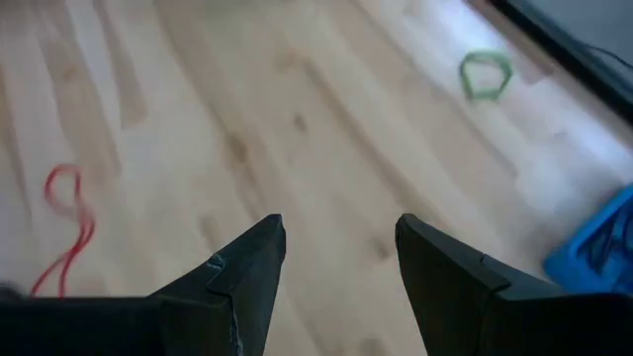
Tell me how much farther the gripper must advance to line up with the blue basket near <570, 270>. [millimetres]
That'd be 86 mm.
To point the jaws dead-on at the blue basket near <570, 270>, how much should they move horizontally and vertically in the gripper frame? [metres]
You'd move 0.165 m to the right and 0.082 m down.
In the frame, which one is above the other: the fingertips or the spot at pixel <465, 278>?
The fingertips appear above the spot at pixel <465, 278> in the frame.
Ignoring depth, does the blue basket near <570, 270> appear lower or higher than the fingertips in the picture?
In the picture, the blue basket near <570, 270> appears lower than the fingertips.
